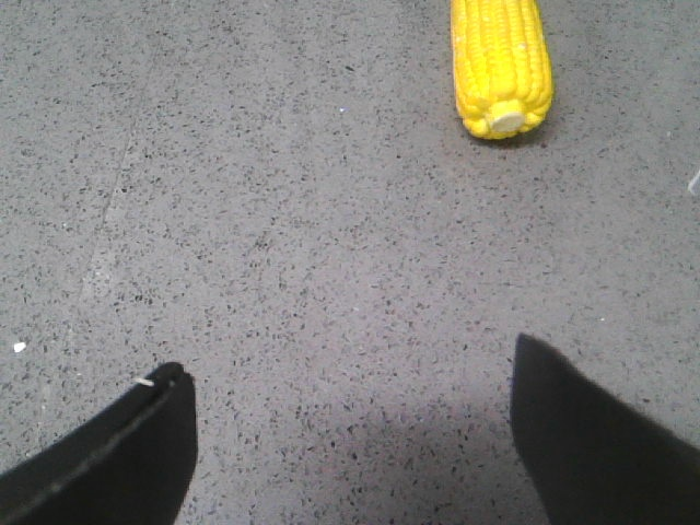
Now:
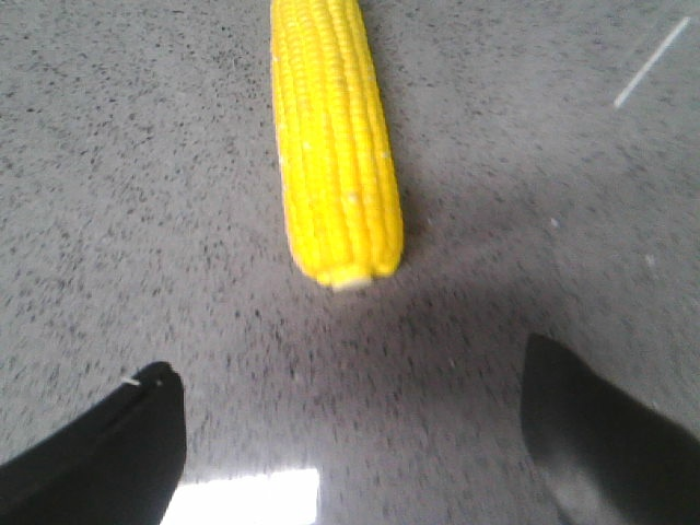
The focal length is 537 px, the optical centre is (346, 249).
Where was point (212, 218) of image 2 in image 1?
[386, 93]
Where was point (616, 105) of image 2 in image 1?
out of view
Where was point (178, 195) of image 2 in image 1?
[361, 76]
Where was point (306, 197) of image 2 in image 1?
[480, 51]
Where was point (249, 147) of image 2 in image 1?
[420, 54]
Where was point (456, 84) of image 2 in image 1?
[587, 38]
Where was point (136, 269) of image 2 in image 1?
[322, 116]
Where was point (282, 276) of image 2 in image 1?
[437, 137]
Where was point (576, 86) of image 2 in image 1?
[686, 52]
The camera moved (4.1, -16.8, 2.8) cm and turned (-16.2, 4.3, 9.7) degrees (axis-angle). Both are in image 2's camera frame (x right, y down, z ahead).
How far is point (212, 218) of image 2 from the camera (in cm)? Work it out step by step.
In image 1: (386, 93)
Lens distortion: small
Corrected for the turn = (386, 93) rotated by (16.2, -4.3, -9.7) degrees = (304, -93)
Parallax in y = -93 - 218 = -311 px
Pixels from centre = -93 - 249 = -342 px
Depth = (focal length × move down - pixels from centre × move ahead) / parallax = (537 × (-16.8) - (-342) × 2.8) / (-311) = (-9021.6 - (-957.6)) / (-311) = -8064 / (-311) = 25.9 cm
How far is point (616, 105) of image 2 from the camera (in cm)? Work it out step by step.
In image 1: out of view, so can't triangulate
Depth by eye ≈ 27.6 cm
